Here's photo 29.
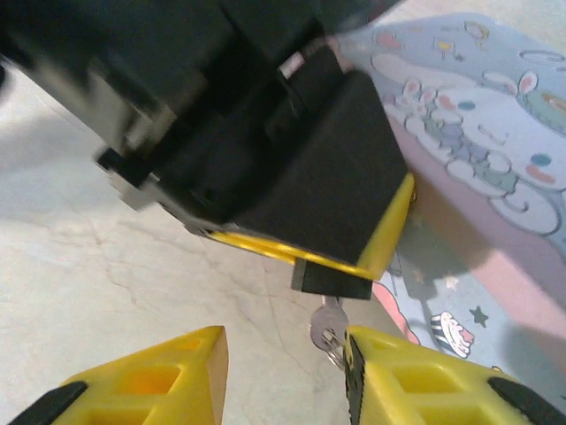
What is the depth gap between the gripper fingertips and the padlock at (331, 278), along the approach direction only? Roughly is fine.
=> 3cm.
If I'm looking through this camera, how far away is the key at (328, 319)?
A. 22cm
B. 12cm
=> B
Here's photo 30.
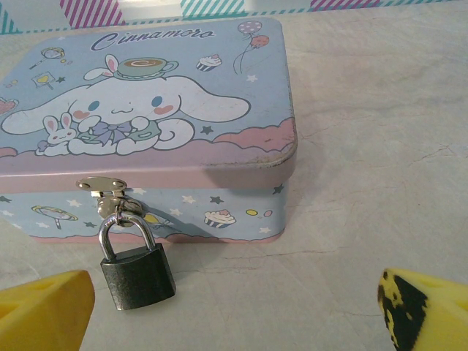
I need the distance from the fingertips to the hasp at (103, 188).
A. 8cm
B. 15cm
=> A
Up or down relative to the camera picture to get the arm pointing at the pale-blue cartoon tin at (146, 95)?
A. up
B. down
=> A
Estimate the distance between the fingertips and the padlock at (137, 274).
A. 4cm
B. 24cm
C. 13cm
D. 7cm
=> D
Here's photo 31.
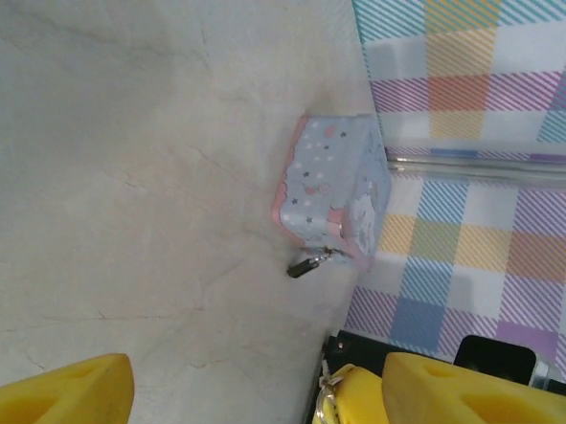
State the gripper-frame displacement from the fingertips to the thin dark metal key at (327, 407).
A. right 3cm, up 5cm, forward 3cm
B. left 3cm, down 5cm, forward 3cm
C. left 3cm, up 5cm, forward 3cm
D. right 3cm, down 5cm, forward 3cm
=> D
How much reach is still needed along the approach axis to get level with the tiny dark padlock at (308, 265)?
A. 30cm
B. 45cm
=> A
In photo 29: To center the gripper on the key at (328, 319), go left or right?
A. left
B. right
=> B
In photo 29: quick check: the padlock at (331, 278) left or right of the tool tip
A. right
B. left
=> A
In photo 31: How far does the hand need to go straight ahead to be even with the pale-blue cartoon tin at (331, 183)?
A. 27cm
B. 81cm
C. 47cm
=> A
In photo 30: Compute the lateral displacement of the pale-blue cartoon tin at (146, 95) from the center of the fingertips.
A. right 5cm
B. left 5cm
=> B
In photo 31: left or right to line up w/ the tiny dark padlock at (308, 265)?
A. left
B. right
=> B
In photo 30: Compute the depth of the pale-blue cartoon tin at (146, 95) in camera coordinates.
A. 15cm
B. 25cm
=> A
